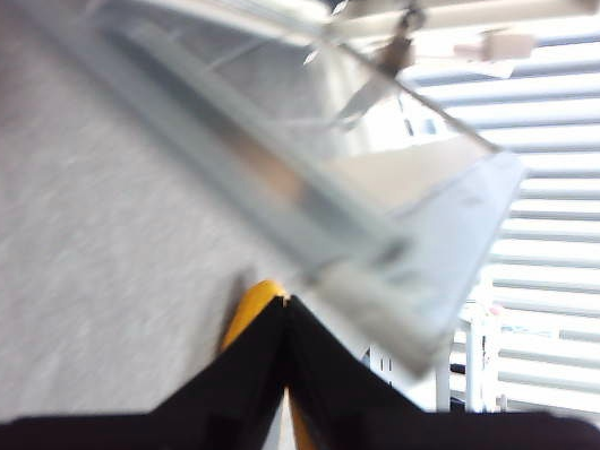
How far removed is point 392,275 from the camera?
174mm

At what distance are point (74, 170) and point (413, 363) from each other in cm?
15.4

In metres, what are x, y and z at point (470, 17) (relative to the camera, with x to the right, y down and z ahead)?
(0.101, -0.124, 0.307)

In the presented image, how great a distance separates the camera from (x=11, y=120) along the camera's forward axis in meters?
0.185

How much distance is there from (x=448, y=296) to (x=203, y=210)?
164mm

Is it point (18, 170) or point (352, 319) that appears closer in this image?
point (352, 319)

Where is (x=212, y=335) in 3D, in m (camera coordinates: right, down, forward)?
(-0.053, 0.067, 0.313)

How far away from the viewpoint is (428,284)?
0.176 meters

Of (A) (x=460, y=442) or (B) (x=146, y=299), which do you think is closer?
(A) (x=460, y=442)

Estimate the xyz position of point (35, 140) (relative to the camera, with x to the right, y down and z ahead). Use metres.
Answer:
(-0.101, -0.032, 0.194)

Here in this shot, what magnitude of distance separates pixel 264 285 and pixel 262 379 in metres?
0.250

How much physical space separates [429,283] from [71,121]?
0.508 ft

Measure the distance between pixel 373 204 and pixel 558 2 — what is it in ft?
0.557

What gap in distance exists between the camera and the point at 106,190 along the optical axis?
0.750 ft

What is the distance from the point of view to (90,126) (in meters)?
0.217

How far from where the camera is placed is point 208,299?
1.011 feet

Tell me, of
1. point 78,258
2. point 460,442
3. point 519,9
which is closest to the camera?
point 460,442

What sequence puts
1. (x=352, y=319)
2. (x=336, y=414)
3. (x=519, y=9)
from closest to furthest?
1. (x=336, y=414)
2. (x=352, y=319)
3. (x=519, y=9)

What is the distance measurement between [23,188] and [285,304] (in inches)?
4.95

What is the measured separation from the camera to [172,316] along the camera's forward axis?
0.277m

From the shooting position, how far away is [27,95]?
0.190 meters

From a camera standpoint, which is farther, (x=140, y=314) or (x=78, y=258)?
(x=140, y=314)

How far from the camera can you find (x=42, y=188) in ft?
0.651
